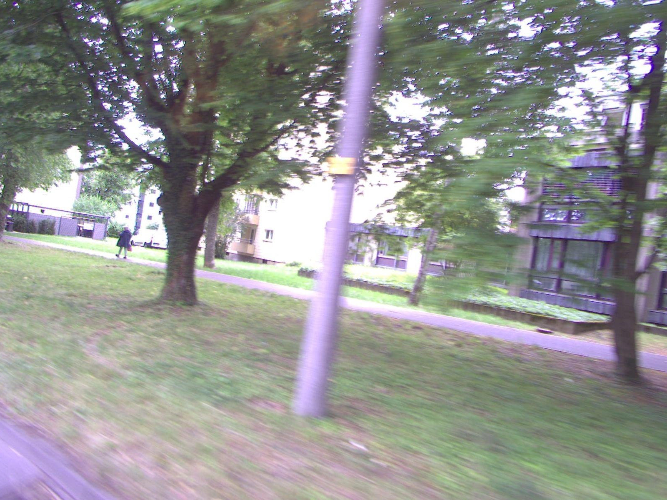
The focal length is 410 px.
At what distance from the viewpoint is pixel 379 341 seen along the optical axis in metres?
8.62

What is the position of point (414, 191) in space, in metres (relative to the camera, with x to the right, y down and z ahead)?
(1.75, -1.22, 8.96)

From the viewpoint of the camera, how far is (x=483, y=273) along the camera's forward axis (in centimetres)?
321

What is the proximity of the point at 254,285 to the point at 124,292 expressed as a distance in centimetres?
614

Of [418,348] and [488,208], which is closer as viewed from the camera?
[488,208]

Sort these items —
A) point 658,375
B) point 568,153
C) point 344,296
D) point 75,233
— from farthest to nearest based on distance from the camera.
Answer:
point 75,233
point 658,375
point 344,296
point 568,153

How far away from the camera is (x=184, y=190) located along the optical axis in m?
8.58

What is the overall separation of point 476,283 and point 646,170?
2284 mm

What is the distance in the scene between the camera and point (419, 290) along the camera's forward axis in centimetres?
1597

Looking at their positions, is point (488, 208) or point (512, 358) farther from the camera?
point (512, 358)

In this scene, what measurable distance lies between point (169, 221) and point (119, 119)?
294cm

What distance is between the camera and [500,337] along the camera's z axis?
10.3 metres

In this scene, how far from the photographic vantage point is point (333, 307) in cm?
355

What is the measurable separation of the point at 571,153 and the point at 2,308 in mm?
7600

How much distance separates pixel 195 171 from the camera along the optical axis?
861cm

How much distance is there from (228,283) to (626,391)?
1196cm

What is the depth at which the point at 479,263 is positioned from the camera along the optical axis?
3.18m

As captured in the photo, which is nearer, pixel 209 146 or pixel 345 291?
pixel 345 291

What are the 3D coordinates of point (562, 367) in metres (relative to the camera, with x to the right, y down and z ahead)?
(4.52, 2.24, 8.08)

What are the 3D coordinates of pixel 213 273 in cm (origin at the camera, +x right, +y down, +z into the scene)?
(-565, 108, 1927)

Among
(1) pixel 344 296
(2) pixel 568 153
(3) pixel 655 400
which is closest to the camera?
(2) pixel 568 153

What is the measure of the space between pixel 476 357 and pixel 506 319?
25.4 ft

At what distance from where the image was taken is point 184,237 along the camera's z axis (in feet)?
28.1
